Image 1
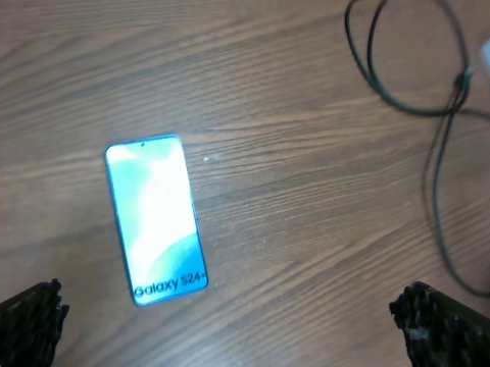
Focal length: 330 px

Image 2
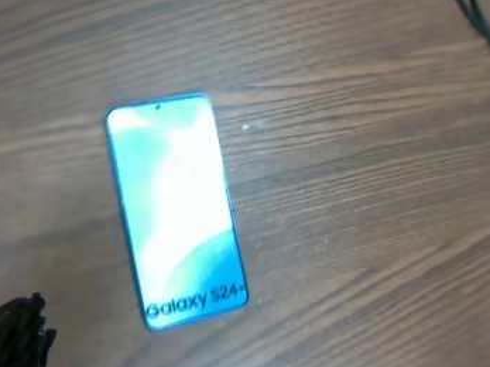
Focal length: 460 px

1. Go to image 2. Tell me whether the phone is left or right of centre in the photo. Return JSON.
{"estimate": "left"}
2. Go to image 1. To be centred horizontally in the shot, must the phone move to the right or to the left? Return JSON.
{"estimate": "right"}
